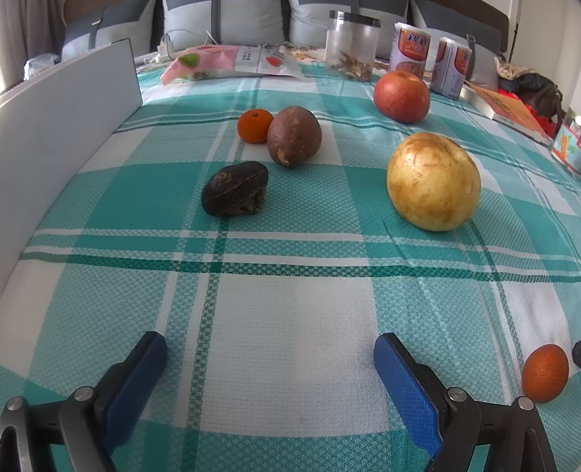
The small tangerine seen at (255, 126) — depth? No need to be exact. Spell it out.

Two hundred nine millimetres.

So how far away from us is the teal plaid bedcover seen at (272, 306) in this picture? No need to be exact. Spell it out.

One hundred twenty-four millimetres.

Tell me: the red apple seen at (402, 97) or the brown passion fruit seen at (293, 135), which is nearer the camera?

The brown passion fruit.

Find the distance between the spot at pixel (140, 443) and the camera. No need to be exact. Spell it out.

Seventy-four millimetres.

